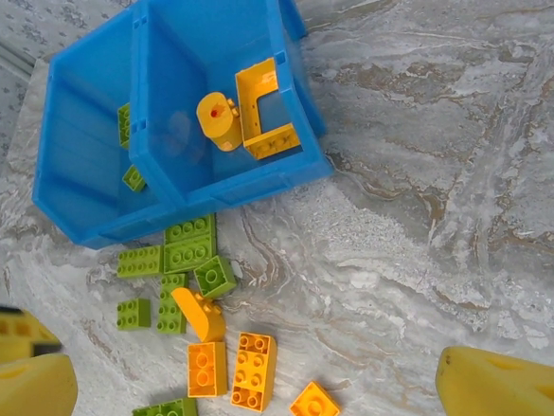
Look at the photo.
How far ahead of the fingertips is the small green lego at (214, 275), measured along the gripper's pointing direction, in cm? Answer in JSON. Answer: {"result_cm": 25.2}
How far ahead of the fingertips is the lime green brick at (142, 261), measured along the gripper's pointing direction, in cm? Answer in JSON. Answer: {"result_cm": 29.8}
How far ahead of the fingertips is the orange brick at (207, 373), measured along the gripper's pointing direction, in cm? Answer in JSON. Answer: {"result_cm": 18.4}
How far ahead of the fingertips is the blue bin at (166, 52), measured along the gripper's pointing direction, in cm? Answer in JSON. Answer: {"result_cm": 38.2}
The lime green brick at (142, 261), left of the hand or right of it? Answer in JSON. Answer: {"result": "left"}
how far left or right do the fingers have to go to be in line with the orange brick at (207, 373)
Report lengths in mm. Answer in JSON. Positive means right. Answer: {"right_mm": -42}
